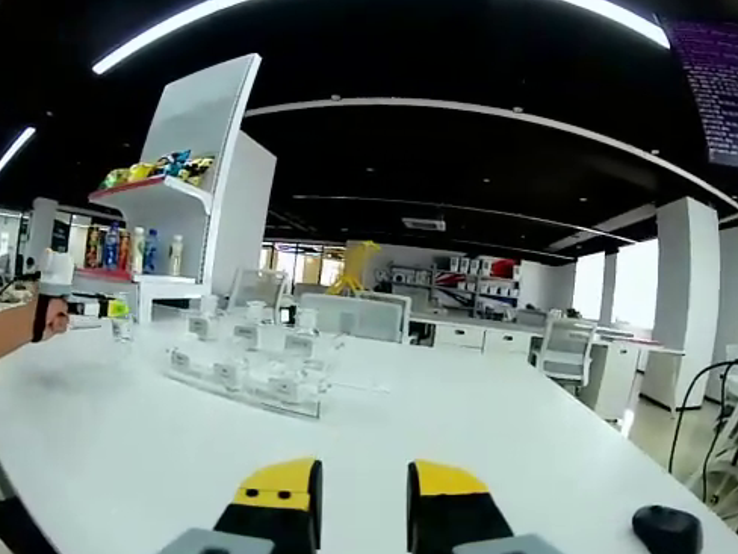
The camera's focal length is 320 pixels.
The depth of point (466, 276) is 5.3 metres.
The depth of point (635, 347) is 2.1 metres.
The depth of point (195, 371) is 0.5 metres.
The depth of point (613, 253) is 4.8 metres.
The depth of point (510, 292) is 5.2 metres.
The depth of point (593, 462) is 0.3 metres.
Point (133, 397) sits 0.4 metres from the camera.
